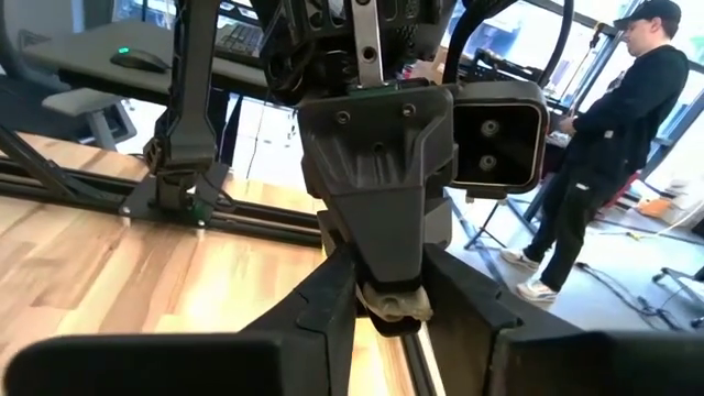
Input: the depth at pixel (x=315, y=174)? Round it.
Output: Approximately 0.13 meters.
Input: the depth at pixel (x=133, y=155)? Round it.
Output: Approximately 0.69 meters.
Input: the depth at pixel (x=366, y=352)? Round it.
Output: Approximately 0.48 meters.
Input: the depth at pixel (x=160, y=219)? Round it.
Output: Approximately 0.55 meters.
